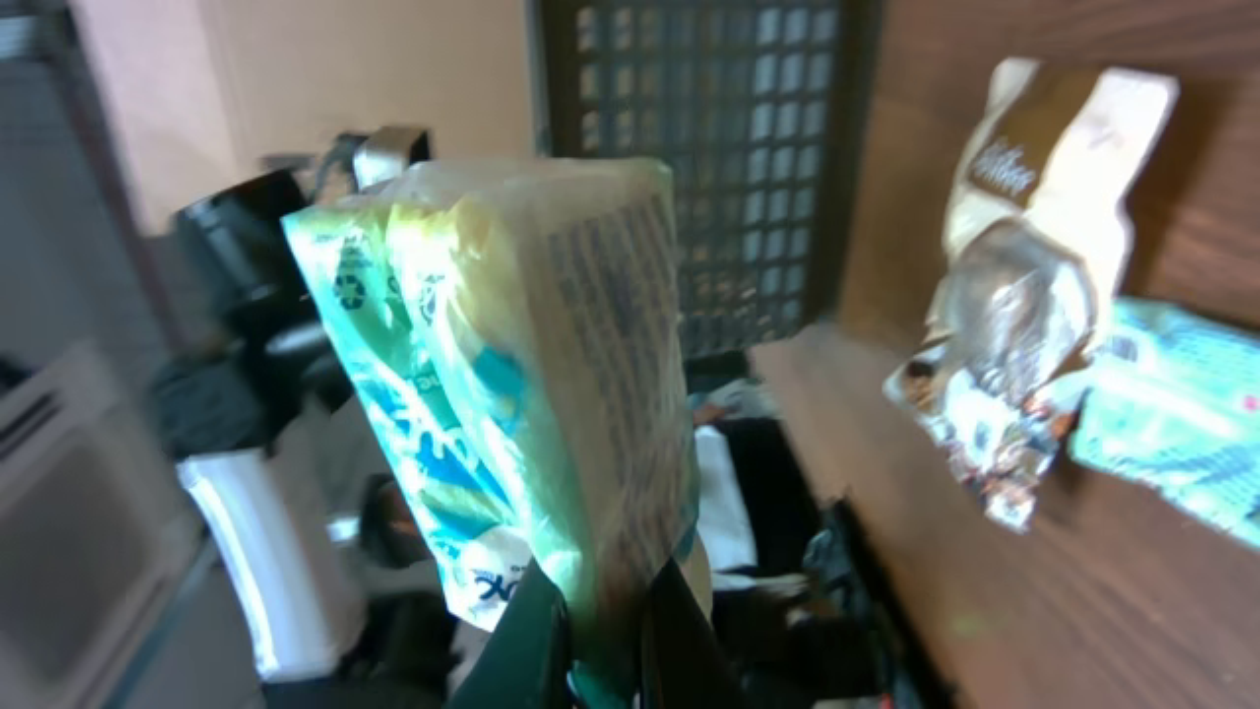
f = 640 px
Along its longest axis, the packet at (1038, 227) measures 22.5 centimetres.
